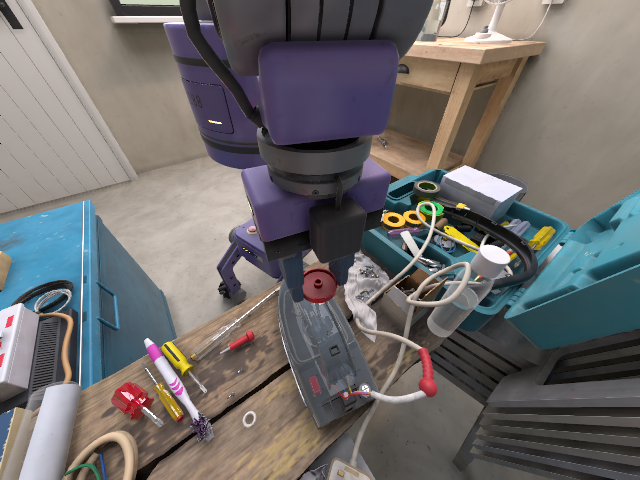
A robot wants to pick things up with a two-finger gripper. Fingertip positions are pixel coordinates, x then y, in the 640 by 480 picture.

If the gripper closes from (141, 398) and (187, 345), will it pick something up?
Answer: No

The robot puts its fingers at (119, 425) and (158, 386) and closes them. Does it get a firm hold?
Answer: Yes

